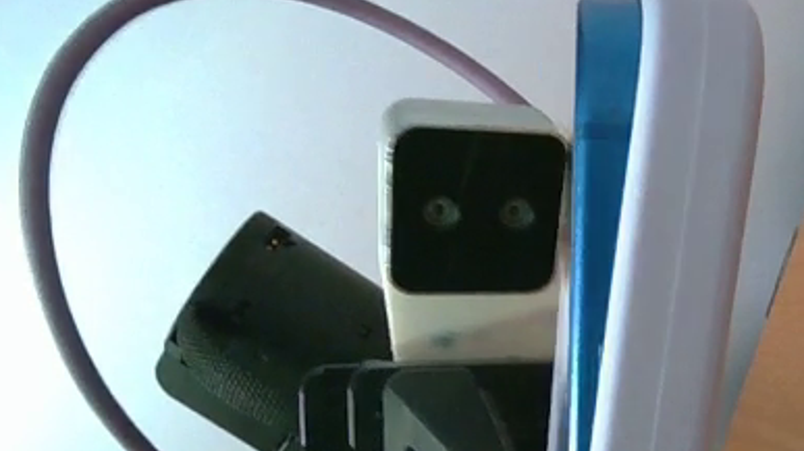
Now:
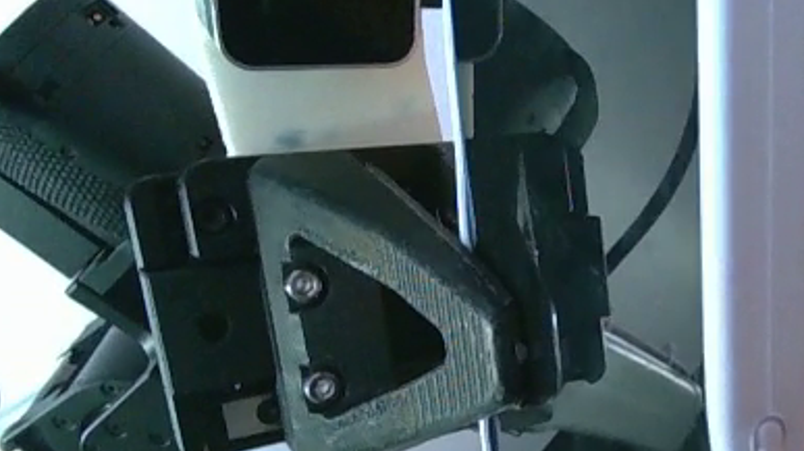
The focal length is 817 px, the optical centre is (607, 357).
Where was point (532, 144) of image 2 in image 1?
moved
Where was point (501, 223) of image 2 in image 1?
moved
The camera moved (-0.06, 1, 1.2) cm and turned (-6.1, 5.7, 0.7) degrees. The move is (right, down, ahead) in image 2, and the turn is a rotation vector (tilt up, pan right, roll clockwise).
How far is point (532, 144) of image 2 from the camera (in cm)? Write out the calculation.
Match in image 1: it moved, so can't triangulate
Estimated depth ≈ 12.2 cm
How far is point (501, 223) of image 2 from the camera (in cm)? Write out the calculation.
Match in image 1: it moved, so can't triangulate
Estimated depth ≈ 12.7 cm
